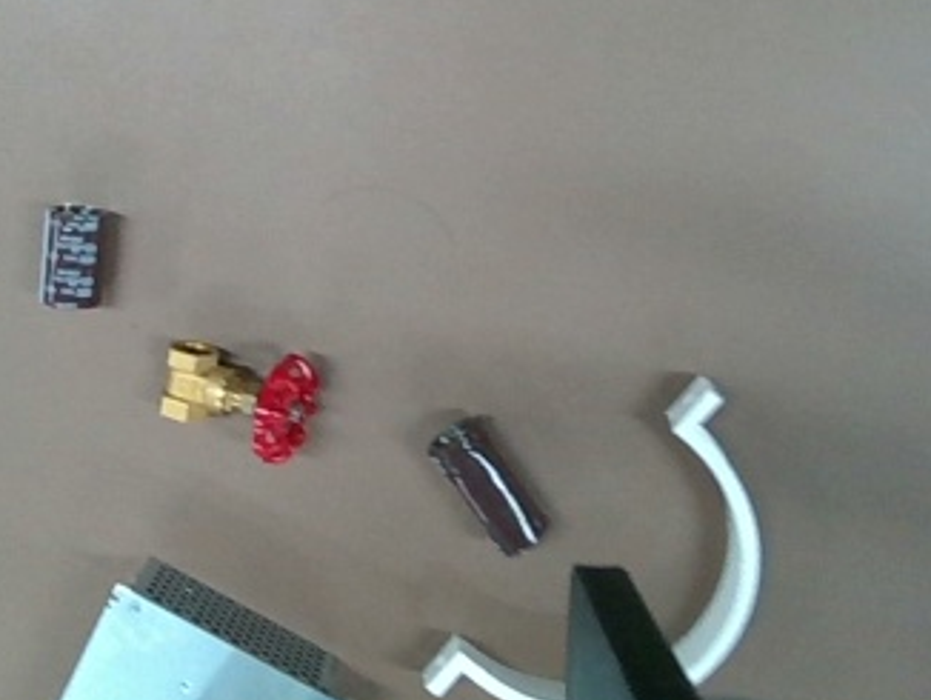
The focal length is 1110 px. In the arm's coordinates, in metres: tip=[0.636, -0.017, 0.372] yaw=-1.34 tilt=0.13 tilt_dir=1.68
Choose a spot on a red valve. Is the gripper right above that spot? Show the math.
Red valve: at (287, 407)
Spot straight below the gripper: (390, 278)
Error right in the picture ≈ -0.045 m
Error up in the picture ≈ -0.053 m
Picture right, in the arm's axes = (cos(yaw), sin(yaw)) = (cos(-1.34), sin(-1.34)) = (0.229, -0.973)
Picture up, in the arm's axes = (-sin(yaw), cos(yaw)) = (0.973, 0.229)
Move = error right × picture right + error up × picture up = -0.045 × (0.229, -0.973) + (-0.053) × (0.973, 0.229) = (-0.062, 0.032) m
Goal = tip + move = (0.636, -0.017) + (-0.062, 0.032) = (0.574, 0.015) m
Distance to move = √((-0.062)² + 0.032²) = 0.070 m
Lined up (within 0.02 m)? 0.070 ≥ 0.02, so no
